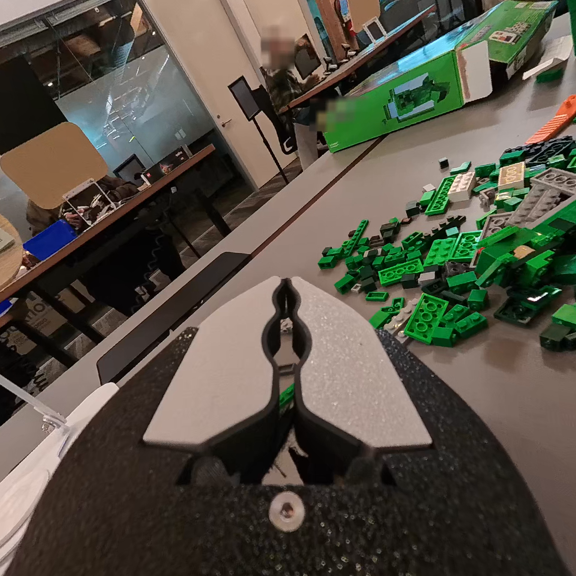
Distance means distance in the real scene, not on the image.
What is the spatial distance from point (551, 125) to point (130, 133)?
3995mm

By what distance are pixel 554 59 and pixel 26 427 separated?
0.754 metres

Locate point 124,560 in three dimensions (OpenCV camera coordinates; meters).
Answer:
(-0.024, 0.040, 0.042)

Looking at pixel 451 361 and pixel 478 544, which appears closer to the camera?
pixel 478 544

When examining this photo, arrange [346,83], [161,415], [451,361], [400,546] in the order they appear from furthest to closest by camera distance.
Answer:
[346,83]
[451,361]
[161,415]
[400,546]

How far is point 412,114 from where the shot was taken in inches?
20.02

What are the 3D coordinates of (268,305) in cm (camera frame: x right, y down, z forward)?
(-0.7, 0.7, 10.7)

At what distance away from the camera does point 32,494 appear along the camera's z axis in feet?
0.780

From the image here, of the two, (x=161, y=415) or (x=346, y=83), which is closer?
(x=161, y=415)

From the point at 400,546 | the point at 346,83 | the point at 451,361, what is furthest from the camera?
the point at 346,83

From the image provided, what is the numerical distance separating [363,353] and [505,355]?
11.1cm

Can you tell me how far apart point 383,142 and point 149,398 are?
580mm

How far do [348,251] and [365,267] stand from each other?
48 mm

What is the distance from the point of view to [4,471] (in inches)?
12.40

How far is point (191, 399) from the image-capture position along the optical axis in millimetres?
72

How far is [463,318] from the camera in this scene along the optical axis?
6.76 inches

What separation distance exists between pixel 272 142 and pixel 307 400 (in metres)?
4.690

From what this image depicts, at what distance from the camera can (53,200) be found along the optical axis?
4.278 ft

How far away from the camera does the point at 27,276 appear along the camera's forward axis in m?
1.240

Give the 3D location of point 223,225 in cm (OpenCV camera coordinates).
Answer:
(-43.6, -41.8, 206.9)

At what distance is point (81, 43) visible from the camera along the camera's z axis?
3073 millimetres

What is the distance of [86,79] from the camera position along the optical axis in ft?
10.272

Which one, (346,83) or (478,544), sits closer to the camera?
(478,544)
